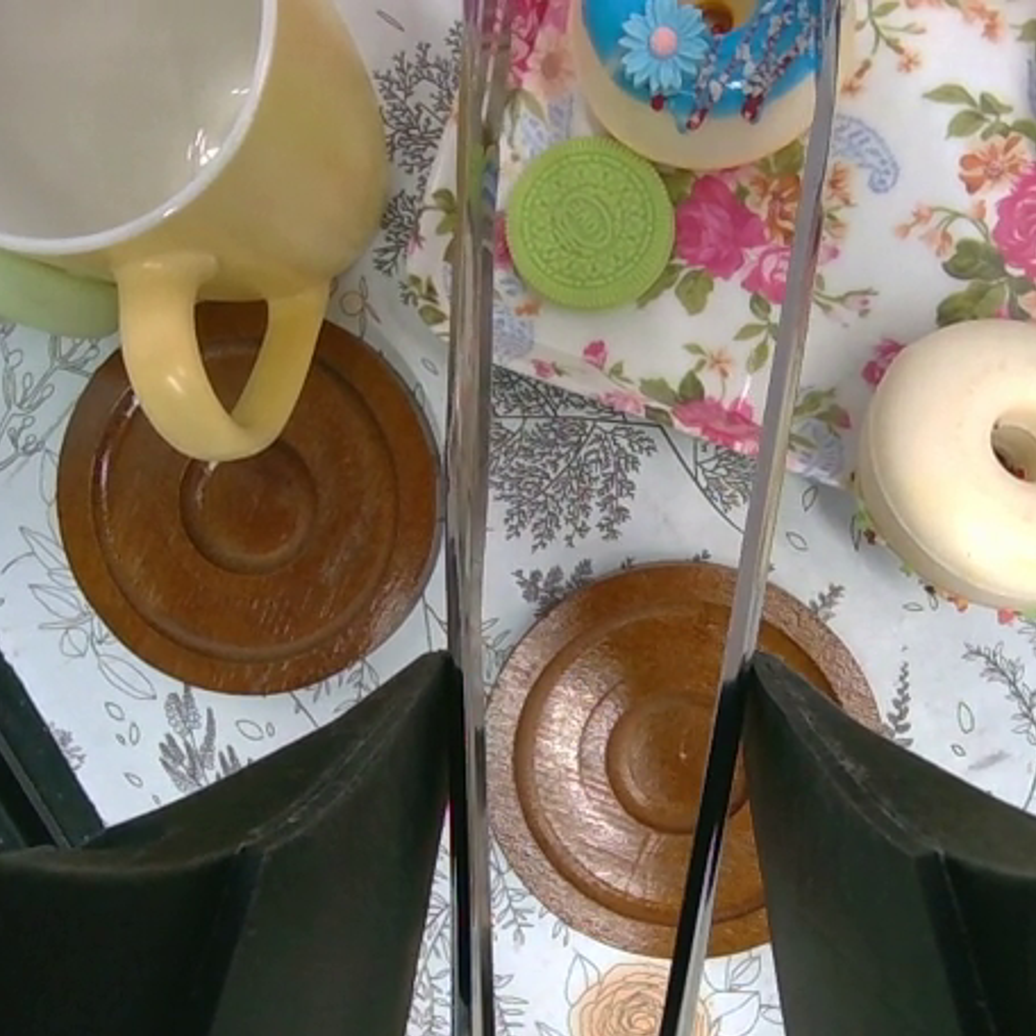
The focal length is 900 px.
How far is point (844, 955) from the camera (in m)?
0.084
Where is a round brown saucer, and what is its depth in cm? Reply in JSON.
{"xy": [257, 573], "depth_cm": 25.0}
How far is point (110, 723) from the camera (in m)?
0.266
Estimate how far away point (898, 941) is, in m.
0.068
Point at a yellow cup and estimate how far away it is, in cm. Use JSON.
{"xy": [173, 148], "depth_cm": 21.6}
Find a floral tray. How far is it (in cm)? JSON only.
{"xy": [946, 182], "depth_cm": 23.1}
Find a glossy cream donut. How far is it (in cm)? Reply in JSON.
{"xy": [975, 396], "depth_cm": 19.8}
